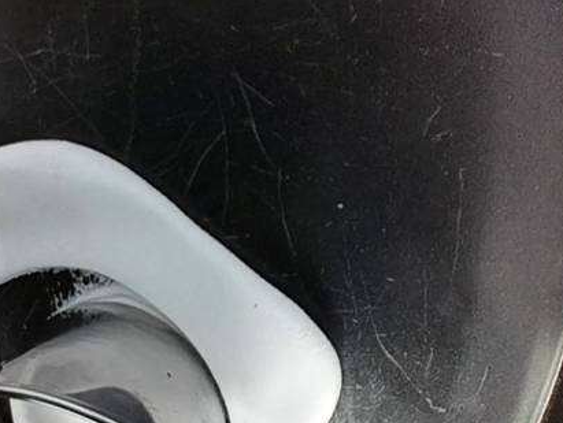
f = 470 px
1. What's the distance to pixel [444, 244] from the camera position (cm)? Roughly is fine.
10
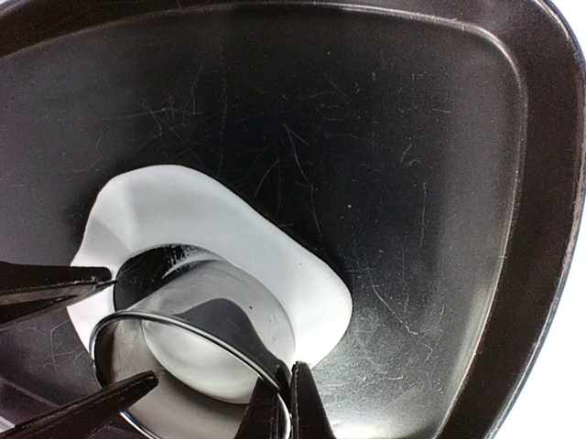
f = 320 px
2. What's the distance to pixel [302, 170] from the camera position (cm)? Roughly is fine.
10
